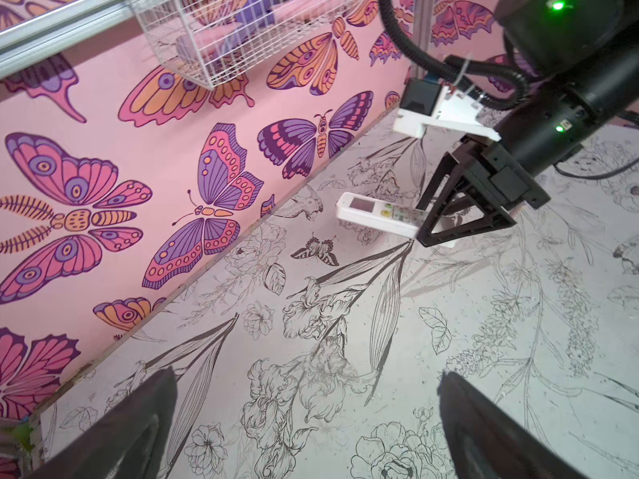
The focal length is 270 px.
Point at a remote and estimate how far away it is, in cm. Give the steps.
Location: (376, 216)
Opposite edges: (376, 229), (384, 200)
Size in the image = √((384 - 376)² + (229 - 200)²) = 30 px
Actual size ≈ 3.6 cm
Distance = focal length · actual size / size in the image = 270 · 3.6 / 30 = 32.4 cm
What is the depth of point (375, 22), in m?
0.64
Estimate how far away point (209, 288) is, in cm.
53.2
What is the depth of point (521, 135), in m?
0.23
